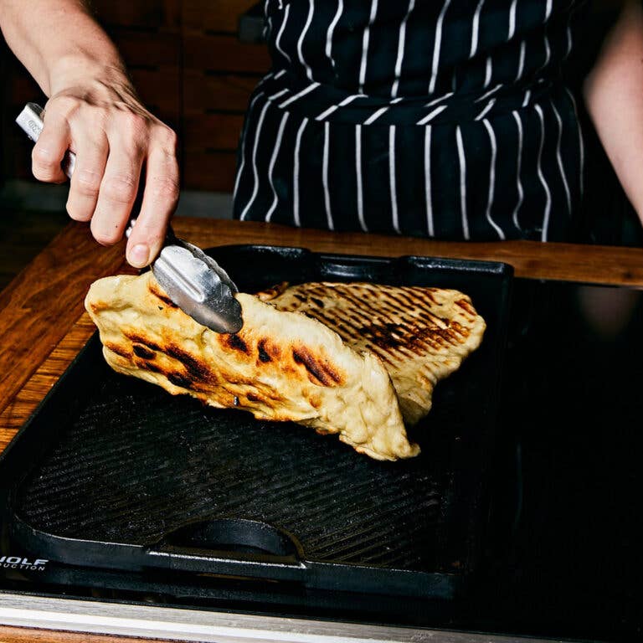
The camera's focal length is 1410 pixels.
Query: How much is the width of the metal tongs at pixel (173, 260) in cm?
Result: 3.3
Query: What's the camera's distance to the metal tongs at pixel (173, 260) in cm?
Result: 93.2
